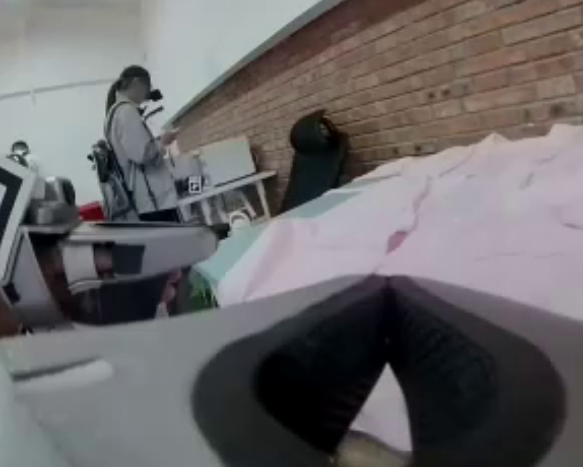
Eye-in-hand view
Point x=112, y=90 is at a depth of 1676 mm.
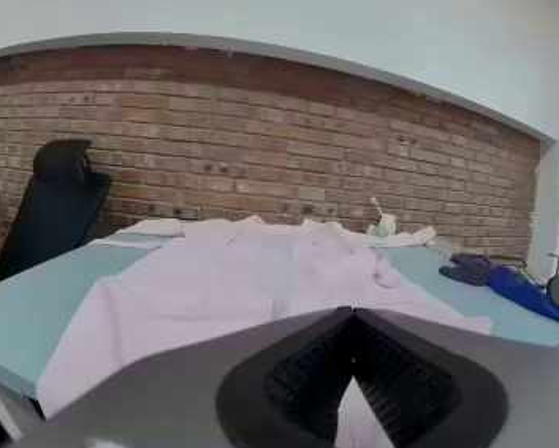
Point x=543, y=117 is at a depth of 752 mm.
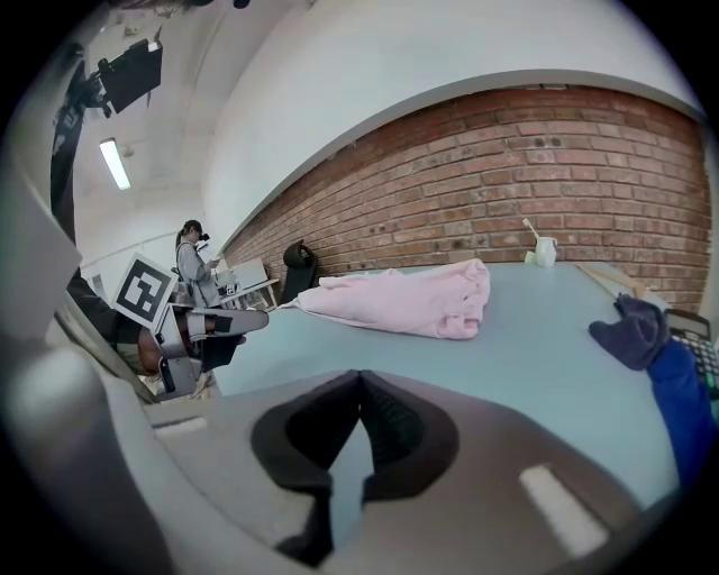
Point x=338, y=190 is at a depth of 876 mm.
